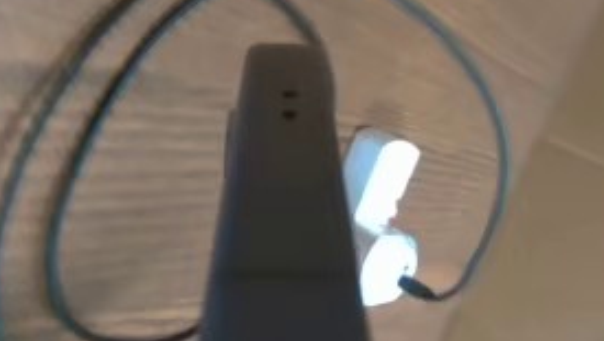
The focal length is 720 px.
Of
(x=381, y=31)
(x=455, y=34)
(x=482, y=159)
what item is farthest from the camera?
(x=482, y=159)

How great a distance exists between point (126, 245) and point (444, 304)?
1.742 ft

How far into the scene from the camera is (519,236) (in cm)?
80.2

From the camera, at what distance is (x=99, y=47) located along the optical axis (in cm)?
27.6

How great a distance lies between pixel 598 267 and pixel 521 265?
80mm

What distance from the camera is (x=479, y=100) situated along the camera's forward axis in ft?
2.036

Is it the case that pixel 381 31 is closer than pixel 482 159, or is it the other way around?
pixel 381 31

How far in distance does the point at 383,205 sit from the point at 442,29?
0.131 meters

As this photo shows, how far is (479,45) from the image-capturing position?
1.862 ft

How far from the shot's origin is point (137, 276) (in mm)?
354

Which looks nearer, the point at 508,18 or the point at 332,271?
the point at 332,271

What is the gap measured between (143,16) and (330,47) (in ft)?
0.462

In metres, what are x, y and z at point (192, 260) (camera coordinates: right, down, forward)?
(-0.059, 0.048, 0.386)

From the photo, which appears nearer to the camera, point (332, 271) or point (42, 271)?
point (332, 271)

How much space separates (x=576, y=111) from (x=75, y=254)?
618mm

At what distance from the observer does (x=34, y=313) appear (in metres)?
0.309

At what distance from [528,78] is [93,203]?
503mm

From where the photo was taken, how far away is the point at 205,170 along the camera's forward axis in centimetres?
36.1

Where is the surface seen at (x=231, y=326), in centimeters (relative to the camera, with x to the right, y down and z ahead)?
(-0.8, 1.7, 8.0)

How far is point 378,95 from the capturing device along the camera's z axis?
47.2 cm

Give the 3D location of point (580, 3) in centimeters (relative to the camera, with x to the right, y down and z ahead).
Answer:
(28.3, -17.0, 72.4)

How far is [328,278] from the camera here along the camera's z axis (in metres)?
0.087

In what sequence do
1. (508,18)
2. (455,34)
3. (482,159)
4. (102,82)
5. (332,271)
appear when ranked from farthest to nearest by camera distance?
1. (482,159)
2. (508,18)
3. (455,34)
4. (102,82)
5. (332,271)
